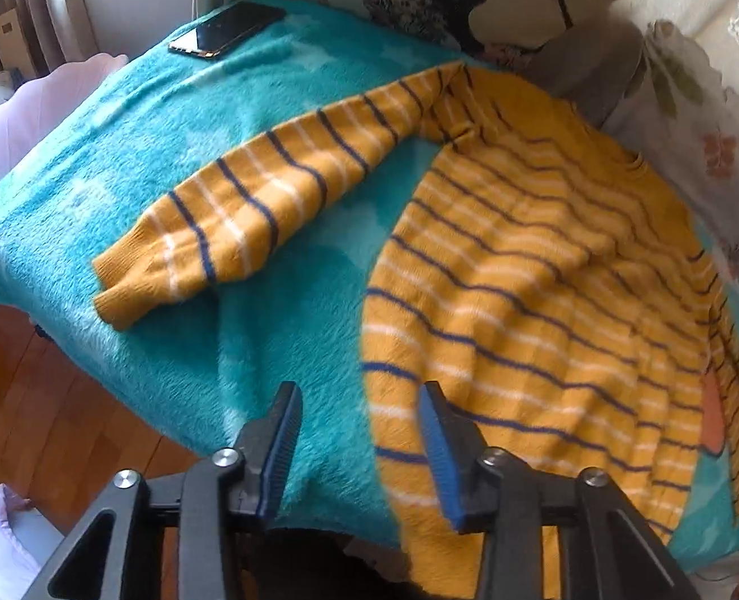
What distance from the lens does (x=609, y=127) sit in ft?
1.229

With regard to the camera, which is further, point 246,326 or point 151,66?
point 151,66

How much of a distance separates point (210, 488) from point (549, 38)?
1.639 feet

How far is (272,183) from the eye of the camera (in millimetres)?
210

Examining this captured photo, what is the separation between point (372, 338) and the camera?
0.186 metres

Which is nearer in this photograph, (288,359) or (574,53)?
(288,359)

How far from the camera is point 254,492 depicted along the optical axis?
2.60 inches

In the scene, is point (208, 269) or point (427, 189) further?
point (427, 189)

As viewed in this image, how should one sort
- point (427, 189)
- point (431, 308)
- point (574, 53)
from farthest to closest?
1. point (574, 53)
2. point (427, 189)
3. point (431, 308)

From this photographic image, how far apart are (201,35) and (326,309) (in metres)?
0.375

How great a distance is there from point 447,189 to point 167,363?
0.752 ft

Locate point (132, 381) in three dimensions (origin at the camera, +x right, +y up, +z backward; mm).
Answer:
(-146, -51, -174)

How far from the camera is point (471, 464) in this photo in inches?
2.88

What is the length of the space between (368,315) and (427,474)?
0.300ft

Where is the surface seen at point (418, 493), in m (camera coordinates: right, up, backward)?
(0.024, -0.093, -0.148)

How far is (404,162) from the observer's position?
0.261 m

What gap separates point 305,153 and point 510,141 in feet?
0.658

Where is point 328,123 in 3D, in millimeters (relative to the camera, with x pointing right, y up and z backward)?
(-30, 132, -234)

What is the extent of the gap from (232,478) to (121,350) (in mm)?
159

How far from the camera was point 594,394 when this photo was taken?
0.204 m

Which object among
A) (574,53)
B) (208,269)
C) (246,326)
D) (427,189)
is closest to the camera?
(208,269)

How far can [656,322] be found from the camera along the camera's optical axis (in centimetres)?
25.7

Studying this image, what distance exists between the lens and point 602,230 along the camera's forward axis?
0.262 m
